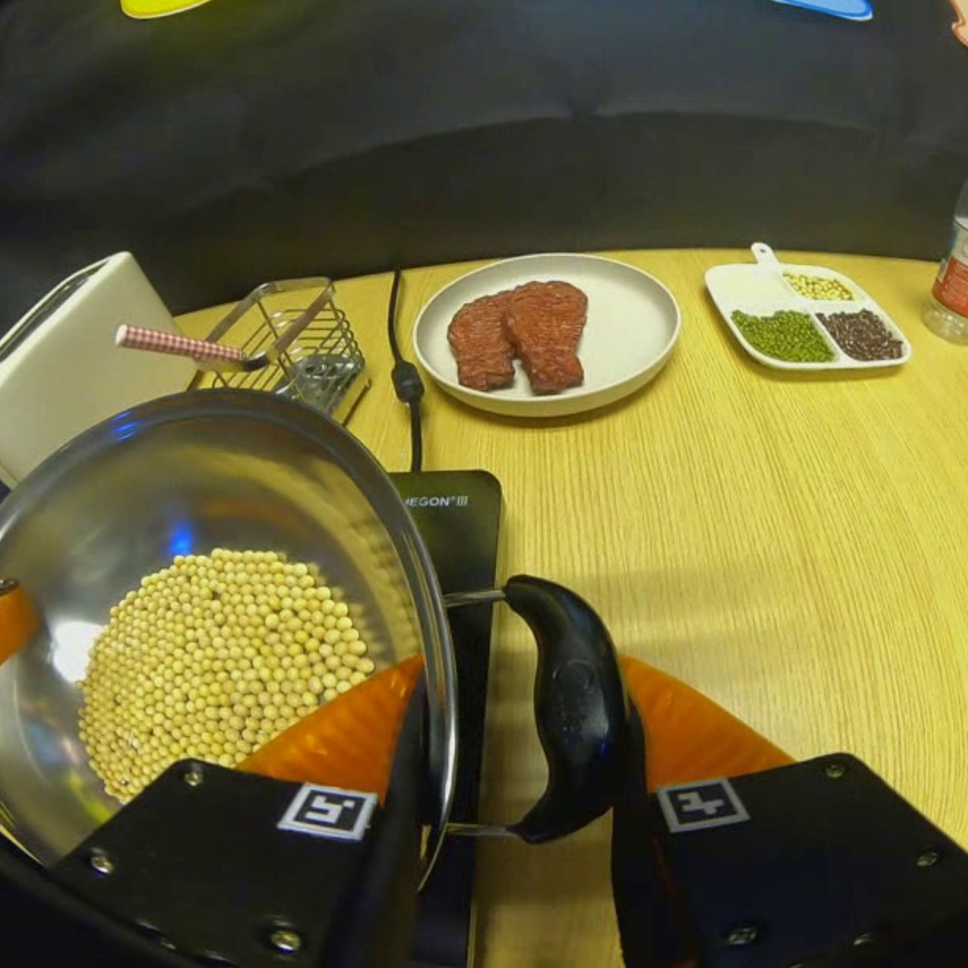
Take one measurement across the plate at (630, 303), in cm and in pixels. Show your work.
Actual size: about 20.2 cm
Opposite edges: (412, 335), (678, 335)
Apparent size = 678 - 412 = 266 px
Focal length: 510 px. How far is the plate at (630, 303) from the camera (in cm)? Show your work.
Distance = focal length * actual size / apparent size = 510 * 20.2 / 266 = 38.7 cm
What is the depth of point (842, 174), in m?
0.355
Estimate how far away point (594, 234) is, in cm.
46.5
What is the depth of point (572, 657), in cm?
10.6
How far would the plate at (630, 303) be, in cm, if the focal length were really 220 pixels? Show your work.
Distance = focal length * actual size / apparent size = 220 * 20.2 / 266 = 16.7 cm
